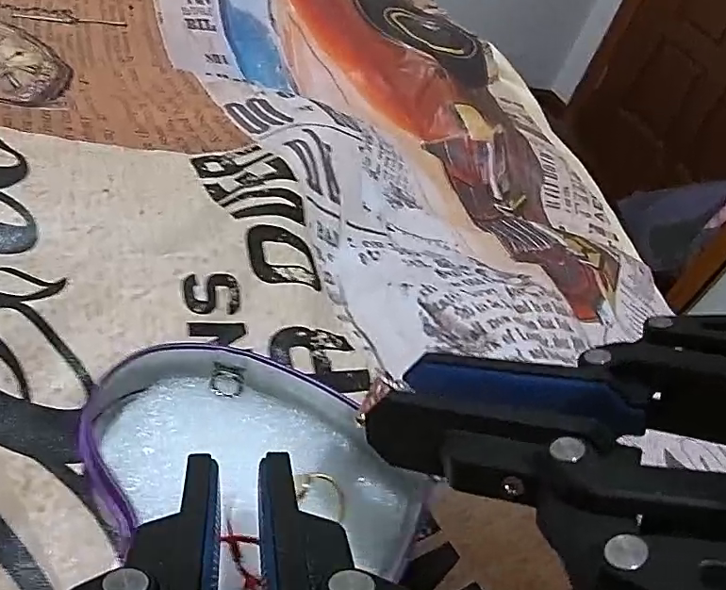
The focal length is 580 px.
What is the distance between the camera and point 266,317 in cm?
21.3

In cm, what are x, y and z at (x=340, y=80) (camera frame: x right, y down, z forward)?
(-1.5, -19.8, 51.2)

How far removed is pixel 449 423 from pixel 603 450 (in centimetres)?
3.4

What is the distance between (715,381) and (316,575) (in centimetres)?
9.7

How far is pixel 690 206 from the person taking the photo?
4.922 feet

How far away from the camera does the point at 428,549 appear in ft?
0.585

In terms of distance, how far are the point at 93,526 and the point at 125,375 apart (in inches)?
1.86

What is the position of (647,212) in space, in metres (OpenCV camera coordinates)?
(0.873, -0.252, 1.601)

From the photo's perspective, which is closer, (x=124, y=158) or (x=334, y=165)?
(x=124, y=158)

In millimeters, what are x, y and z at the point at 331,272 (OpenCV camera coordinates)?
(-14, -10, 266)

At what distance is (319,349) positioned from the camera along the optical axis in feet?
0.713

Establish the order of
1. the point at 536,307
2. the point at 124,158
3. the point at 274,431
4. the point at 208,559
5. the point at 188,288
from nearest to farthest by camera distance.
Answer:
the point at 208,559 → the point at 274,431 → the point at 188,288 → the point at 124,158 → the point at 536,307

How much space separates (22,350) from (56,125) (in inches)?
6.31

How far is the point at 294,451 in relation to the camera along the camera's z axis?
0.168 metres

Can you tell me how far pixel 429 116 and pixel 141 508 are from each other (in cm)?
46.0

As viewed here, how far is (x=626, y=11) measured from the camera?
1.773 meters

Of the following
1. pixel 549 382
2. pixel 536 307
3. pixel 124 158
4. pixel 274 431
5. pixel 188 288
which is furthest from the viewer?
pixel 536 307

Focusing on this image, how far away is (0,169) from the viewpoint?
216 mm

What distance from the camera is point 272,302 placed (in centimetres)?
21.8

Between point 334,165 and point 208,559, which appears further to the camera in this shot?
point 334,165

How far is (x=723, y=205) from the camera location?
55.50 inches

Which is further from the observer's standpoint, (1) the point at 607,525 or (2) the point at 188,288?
(2) the point at 188,288

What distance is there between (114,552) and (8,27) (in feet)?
1.313
